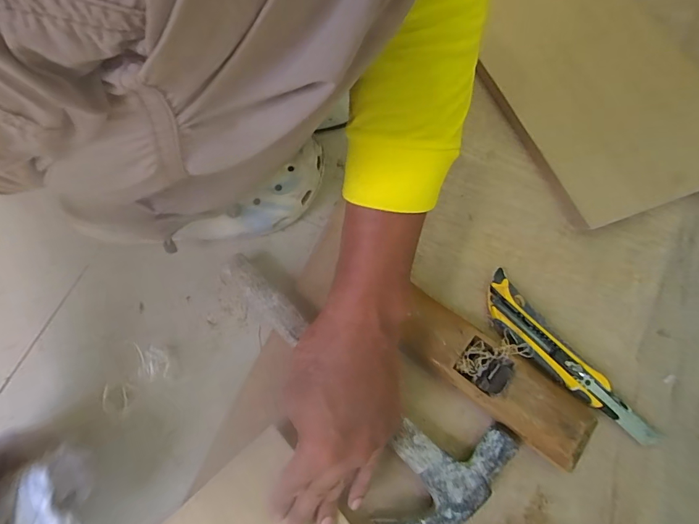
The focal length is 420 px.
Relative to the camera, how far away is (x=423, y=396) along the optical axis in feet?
1.32

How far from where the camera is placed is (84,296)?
0.43 metres

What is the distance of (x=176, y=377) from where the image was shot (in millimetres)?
407

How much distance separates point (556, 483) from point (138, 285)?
1.471 feet

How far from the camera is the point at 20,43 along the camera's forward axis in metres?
0.10

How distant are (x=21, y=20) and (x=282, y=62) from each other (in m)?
0.06

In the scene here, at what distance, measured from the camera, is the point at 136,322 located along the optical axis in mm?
425

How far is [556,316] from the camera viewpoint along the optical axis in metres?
0.44

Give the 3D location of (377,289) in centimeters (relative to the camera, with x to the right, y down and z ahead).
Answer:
(1.9, 1.8, 27.9)

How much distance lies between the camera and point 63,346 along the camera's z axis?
0.41 metres

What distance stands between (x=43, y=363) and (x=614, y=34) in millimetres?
733

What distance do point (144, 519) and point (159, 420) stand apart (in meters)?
0.08

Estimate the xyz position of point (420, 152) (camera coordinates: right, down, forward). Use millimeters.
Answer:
(43, -66, 255)

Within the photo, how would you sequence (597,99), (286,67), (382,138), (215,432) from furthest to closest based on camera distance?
(597,99) → (215,432) → (382,138) → (286,67)

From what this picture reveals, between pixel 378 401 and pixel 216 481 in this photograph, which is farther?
pixel 216 481

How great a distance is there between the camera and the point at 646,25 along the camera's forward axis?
1.695 feet

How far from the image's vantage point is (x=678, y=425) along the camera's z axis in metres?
0.40

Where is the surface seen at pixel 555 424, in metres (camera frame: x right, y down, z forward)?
(0.182, 0.143, 0.369)

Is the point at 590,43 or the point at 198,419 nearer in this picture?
the point at 198,419

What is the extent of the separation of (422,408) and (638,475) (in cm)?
20.7

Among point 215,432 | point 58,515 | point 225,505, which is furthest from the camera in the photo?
point 215,432

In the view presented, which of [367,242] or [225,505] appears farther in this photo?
[225,505]

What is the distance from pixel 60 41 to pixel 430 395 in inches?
14.92
